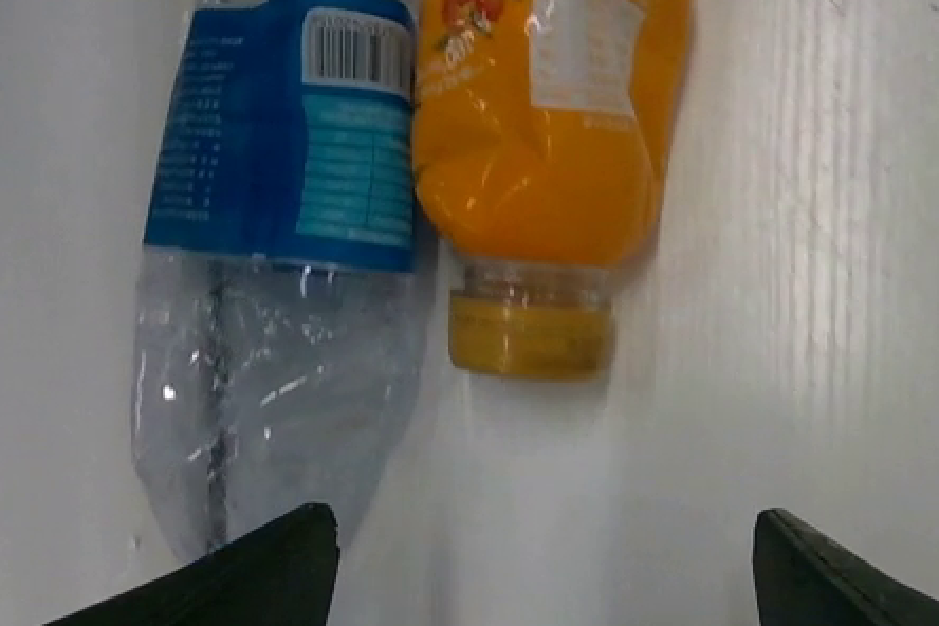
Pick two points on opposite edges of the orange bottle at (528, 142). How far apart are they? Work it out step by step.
Physical size ≈ 6.1 cm
Edges: (415, 134), (666, 153)
Size in pixels = √((666 − 415)² + (153 − 134)²) = 252 px
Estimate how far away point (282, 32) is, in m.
0.191
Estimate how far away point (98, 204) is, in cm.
25.5
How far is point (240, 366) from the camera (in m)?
0.239
